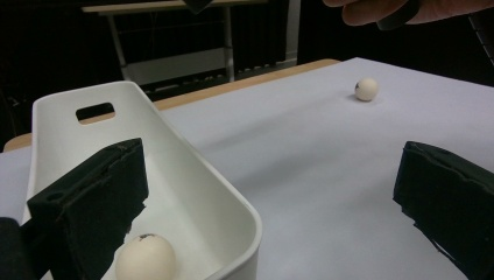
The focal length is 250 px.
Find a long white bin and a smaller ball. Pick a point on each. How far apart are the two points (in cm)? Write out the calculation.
Long white bin: pixel (198, 212), depth ~ 19.9 cm
Smaller ball: pixel (366, 86), depth ~ 44.5 cm
Offset in the image plane ~ 29.1 cm
Depth offset = 44.5 - 19.9 = 24.6 cm
Straight-line distance = sqrt(offset in the image plane**2 + depth offset**2) = sqrt(29.1**2 + 24.6**2) = 38.1 cm
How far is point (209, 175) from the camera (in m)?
0.155
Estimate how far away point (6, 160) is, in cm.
34.1
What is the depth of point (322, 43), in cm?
127.2
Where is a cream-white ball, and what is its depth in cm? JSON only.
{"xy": [146, 260], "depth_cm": 17.4}
